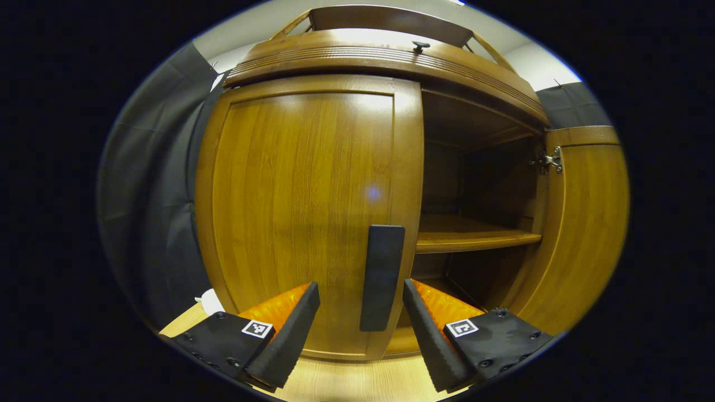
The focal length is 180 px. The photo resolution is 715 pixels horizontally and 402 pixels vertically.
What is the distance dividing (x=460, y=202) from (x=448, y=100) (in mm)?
424

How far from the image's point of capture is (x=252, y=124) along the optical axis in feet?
0.56

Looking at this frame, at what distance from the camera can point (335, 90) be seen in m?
0.17

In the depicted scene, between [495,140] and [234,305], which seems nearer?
[234,305]

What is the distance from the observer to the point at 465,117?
24.3 cm

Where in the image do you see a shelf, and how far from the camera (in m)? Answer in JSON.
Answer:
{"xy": [472, 240], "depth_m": 0.201}

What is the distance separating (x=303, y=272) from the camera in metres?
0.20

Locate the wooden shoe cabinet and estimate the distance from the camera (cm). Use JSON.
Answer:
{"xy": [313, 184], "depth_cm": 18.4}

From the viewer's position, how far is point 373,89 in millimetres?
170

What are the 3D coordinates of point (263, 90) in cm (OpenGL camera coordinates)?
(-12.1, 16.5, -16.3)

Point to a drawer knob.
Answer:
(420,46)

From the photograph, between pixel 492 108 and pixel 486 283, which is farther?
pixel 486 283

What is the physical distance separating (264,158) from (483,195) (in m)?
0.52

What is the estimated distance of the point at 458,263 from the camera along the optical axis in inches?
20.16

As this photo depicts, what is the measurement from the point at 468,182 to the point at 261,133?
558 mm

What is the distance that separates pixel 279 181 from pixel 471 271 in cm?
56.5

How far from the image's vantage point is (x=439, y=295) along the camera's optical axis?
107mm

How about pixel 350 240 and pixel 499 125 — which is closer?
pixel 350 240

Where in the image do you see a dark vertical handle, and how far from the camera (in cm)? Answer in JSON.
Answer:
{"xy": [382, 277], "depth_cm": 18.0}

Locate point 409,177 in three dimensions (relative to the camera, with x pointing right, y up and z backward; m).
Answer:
(0.057, 0.032, -0.188)

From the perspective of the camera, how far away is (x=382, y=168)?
0.609ft
